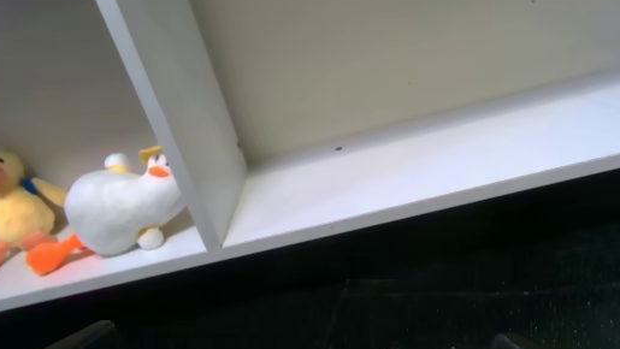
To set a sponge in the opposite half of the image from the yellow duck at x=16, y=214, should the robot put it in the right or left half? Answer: right
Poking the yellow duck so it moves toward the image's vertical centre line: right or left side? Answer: left
